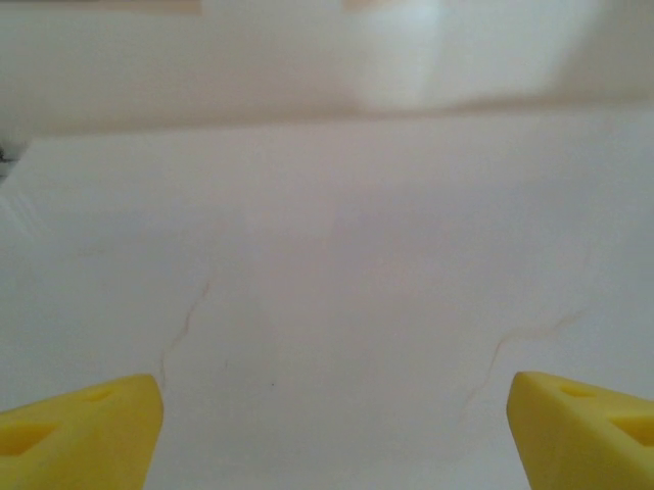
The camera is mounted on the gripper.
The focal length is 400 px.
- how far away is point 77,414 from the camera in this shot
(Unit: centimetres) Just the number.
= 7.2
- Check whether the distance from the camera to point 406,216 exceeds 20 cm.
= yes
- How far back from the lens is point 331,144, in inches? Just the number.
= 16.7
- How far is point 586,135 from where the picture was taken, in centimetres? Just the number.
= 44.3
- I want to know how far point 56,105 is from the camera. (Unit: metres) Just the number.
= 0.424
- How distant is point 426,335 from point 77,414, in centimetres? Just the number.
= 23.0
